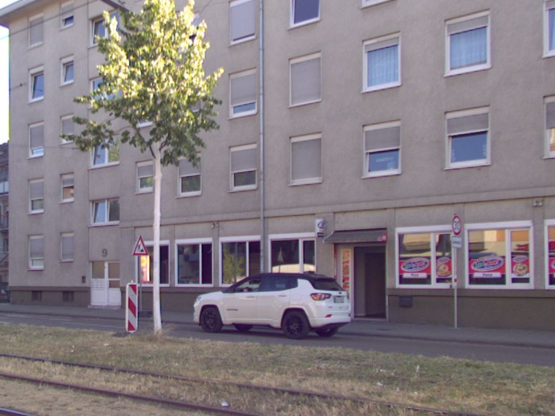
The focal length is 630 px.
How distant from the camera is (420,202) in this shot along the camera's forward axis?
20.7 metres

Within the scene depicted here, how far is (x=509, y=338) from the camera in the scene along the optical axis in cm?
1683

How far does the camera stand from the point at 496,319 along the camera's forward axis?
19.4 metres

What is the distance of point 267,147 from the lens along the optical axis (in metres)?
23.4

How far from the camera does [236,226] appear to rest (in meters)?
23.8

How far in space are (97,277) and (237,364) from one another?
19.8 m

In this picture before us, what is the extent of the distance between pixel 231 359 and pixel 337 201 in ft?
40.6

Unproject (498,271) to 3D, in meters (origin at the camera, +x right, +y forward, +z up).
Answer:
(6.11, 19.65, -1.82)

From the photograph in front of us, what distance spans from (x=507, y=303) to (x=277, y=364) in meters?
11.4

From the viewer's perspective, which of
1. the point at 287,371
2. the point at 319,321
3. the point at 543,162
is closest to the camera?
the point at 287,371

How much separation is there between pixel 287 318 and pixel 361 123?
827cm

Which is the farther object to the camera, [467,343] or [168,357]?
[467,343]

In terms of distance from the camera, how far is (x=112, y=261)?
87.6ft

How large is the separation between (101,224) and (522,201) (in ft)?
53.7

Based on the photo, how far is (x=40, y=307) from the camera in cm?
2865

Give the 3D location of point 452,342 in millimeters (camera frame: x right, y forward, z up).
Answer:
(4239, 16760, -3276)

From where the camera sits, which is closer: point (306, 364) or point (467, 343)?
point (306, 364)

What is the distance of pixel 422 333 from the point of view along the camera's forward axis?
1838cm

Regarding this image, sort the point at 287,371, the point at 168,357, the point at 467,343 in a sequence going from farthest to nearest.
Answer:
the point at 467,343 > the point at 168,357 > the point at 287,371

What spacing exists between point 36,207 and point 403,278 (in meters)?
17.8

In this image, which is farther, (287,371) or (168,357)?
(168,357)

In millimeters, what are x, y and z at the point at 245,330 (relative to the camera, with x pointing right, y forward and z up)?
(-832, 16647, -3127)

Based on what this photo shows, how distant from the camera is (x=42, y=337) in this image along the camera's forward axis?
13478 millimetres
